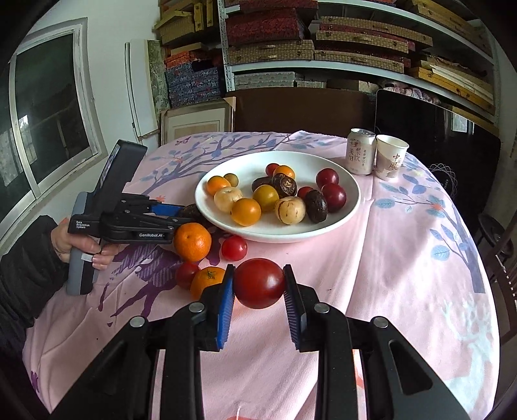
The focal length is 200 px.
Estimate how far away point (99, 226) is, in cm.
15.7
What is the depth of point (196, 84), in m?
1.186
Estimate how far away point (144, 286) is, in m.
0.206
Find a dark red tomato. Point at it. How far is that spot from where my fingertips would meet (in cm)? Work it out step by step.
Where the fingertips would meet: pixel (261, 275), depth: about 12.9 cm
Dark red tomato: pixel (258, 283), depth: about 10.1 cm
Forward = object depth - fingertip depth = 10.1 - 12.9 = -2.8 cm
Right of the fingertips: about -0.2 cm
Down from the fingertips: about -0.4 cm
Total distance = sqrt(forward^2 + right^2 + down^2) = sqrt((-2.8)^2 + (-0.2)^2 + (-0.4)^2) = 2.8 cm
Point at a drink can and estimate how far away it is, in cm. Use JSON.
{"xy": [361, 151], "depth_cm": 33.9}
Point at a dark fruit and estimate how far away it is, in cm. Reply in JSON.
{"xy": [191, 212], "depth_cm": 27.8}
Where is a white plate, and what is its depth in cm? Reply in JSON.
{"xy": [351, 200], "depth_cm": 26.4}
